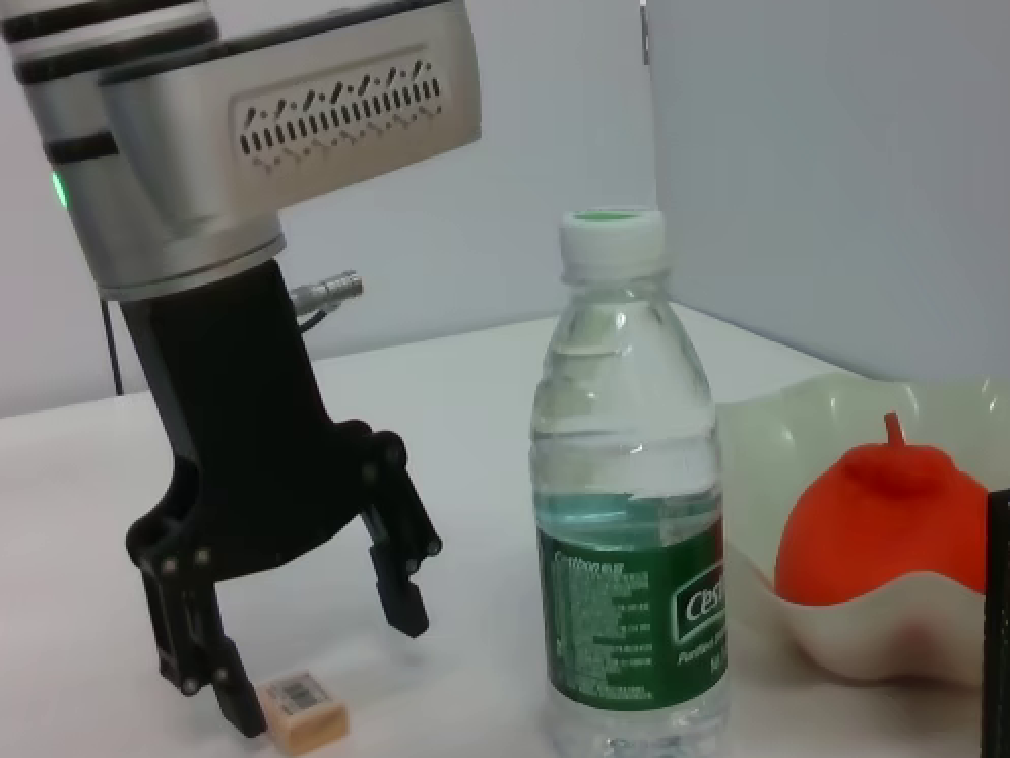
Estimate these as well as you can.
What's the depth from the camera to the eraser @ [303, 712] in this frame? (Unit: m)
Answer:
0.415 metres
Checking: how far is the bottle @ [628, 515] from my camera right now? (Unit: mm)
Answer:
363 millimetres
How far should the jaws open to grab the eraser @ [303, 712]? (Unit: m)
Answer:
0.025 metres
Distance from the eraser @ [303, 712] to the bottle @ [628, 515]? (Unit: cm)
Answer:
14.2 centimetres
